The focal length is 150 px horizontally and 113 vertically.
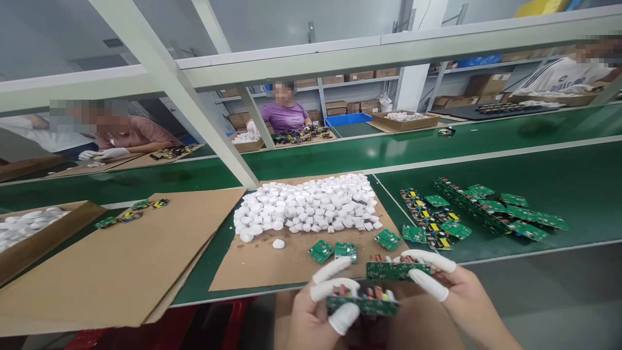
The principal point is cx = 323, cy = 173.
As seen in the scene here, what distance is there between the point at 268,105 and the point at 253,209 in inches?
47.66

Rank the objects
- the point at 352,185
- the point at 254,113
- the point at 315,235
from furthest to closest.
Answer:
the point at 254,113 > the point at 352,185 > the point at 315,235

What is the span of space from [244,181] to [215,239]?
21.8 cm

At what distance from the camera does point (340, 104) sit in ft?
9.921

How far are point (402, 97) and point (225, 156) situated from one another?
11.687 feet

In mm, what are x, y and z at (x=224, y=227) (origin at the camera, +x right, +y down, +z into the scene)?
(-261, 191, 403)

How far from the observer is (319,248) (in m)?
0.301

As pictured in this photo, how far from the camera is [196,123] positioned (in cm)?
34.9

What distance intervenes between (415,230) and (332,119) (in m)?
1.999

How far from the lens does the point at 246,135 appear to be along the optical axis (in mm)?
1109

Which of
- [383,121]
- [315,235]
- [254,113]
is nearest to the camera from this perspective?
[315,235]

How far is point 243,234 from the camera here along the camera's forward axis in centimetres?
34.4

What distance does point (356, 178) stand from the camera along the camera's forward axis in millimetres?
480

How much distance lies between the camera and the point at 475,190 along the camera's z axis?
40.2cm

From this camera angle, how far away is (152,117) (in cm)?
504.1

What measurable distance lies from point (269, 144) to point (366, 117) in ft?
4.656

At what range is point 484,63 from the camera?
2.283 meters

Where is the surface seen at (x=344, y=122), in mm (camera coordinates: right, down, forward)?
(270, -871, 1949)

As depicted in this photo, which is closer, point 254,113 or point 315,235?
point 315,235

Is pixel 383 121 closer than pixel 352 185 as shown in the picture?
No

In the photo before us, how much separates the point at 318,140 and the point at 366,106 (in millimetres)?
2817

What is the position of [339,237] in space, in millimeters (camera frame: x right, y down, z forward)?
(35, 188, 334)

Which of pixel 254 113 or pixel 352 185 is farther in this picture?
pixel 254 113
